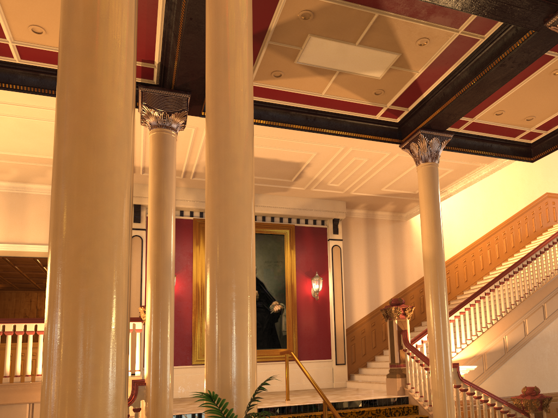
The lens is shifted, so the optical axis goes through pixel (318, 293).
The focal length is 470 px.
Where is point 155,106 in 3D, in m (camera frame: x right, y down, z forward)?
(-2.16, -2.47, 6.24)

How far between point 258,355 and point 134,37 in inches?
366

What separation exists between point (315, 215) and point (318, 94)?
5007 millimetres

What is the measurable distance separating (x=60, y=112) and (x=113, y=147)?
0.94 feet

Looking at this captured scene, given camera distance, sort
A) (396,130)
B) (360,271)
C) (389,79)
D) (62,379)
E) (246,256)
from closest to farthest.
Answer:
(62,379) → (246,256) → (389,79) → (396,130) → (360,271)

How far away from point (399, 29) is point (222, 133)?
3681 mm

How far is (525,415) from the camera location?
7.90 m

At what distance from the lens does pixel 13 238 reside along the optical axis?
33.2 ft

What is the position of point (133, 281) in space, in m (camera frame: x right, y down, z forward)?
(-4.06, -0.27, 10.52)

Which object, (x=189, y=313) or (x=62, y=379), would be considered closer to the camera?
(x=62, y=379)

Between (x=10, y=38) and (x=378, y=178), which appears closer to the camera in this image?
(x=10, y=38)

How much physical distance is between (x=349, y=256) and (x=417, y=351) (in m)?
5.20

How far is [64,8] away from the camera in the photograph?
2297mm

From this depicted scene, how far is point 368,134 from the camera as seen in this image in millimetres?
8025

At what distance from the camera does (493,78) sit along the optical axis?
21.1 feet

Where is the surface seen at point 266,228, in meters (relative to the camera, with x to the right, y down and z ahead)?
(-1.26, -1.61, 11.86)

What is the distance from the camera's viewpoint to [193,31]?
5.27m

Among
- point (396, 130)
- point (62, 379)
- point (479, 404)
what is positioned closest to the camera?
point (62, 379)

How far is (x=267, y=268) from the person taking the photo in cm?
1175

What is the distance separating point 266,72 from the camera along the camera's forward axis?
6.57 metres

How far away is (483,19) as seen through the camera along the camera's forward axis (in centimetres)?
572

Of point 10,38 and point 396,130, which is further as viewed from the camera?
point 396,130

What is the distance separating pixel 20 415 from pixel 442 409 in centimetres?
605
